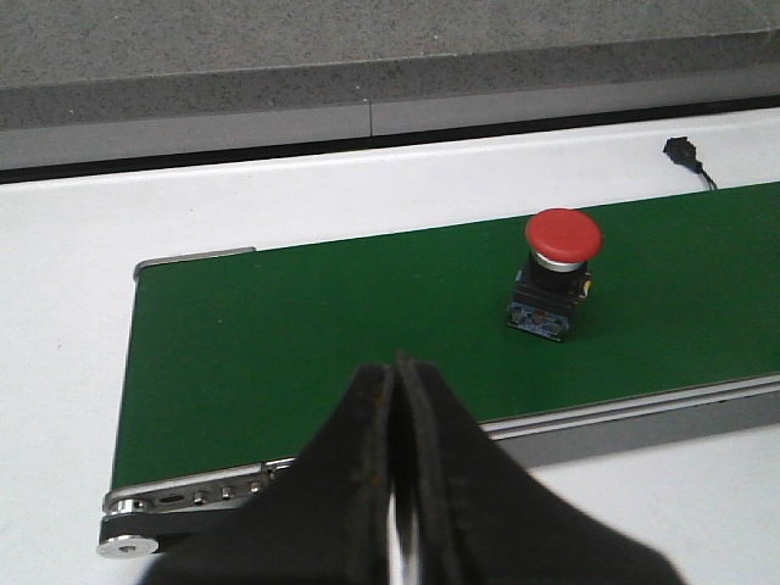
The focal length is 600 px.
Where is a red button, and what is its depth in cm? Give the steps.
Pixel: (562, 234)
Opposite edges: (527, 235), (601, 235)
Size in the image = 601 − 527 = 74 px
Actual size ≈ 3.7 cm
Distance = focal length × actual size / size in the image = 600 × 3.7 / 74 = 30.0 cm
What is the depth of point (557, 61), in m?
0.535
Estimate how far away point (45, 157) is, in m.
0.547
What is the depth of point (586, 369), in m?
0.340
